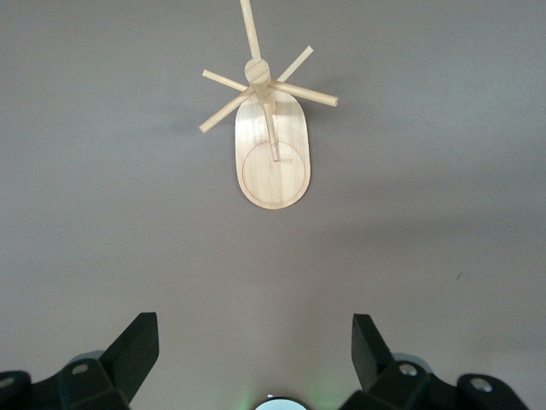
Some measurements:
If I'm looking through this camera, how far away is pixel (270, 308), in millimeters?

Roughly 681 mm from the viewpoint.

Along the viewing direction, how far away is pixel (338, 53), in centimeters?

Around 59.4 cm.

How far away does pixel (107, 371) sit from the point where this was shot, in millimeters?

It's about 111 mm away.

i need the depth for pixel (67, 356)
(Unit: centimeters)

71.0 cm from the camera.

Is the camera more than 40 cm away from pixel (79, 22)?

yes

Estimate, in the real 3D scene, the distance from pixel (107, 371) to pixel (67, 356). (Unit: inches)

My estimate is 30.1 in.

